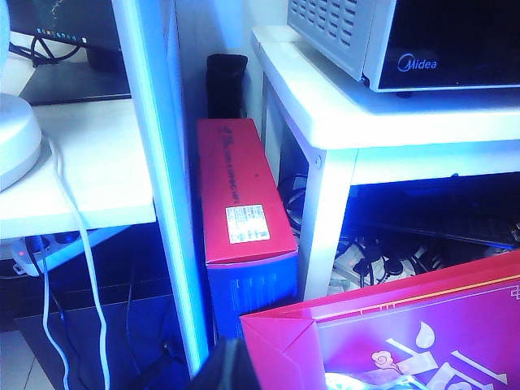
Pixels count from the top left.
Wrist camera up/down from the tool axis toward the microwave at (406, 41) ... Up.
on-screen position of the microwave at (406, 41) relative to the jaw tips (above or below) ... Above.
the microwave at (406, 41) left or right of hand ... Right.
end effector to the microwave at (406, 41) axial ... 28.6 cm.
